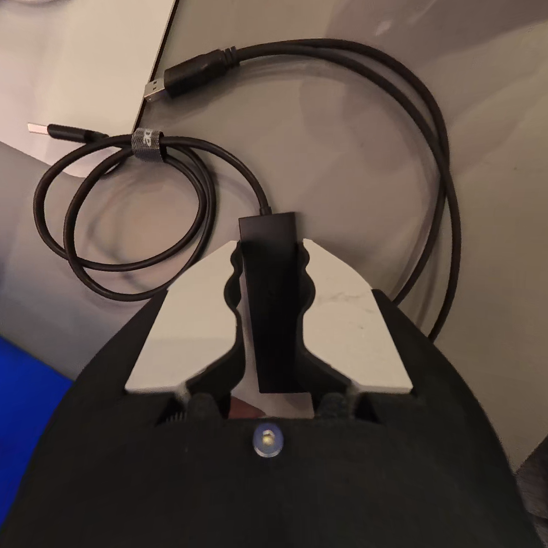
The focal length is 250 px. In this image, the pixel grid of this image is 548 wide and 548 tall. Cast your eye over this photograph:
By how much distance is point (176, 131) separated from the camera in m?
0.138

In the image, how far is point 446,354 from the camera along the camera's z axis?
15.1 centimetres

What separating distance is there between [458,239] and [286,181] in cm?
9.5

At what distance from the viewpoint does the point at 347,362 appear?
0.226 ft

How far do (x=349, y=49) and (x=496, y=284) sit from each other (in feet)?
0.474

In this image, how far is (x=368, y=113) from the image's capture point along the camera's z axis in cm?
12.8

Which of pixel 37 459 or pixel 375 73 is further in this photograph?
pixel 375 73

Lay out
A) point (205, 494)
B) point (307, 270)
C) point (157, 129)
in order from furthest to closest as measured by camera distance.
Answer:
point (157, 129)
point (307, 270)
point (205, 494)

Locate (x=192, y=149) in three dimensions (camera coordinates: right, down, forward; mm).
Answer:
(-46, -71, 139)

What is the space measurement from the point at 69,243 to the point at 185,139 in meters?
0.087

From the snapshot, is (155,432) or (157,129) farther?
(157,129)

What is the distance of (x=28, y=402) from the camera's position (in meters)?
0.148

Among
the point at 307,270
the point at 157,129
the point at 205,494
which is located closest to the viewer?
the point at 205,494

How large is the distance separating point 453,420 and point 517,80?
0.160 meters

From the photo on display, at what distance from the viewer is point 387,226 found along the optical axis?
0.457ft

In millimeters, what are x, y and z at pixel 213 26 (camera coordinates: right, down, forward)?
(-31, -129, 125)

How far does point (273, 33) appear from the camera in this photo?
124 millimetres

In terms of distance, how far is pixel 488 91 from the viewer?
0.398 feet

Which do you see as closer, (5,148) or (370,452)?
(370,452)

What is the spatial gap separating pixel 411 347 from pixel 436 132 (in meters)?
0.116

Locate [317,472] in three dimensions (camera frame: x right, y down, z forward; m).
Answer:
(0.008, 0.035, 0.046)

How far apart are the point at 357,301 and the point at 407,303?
75 millimetres

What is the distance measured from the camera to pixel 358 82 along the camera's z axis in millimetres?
125
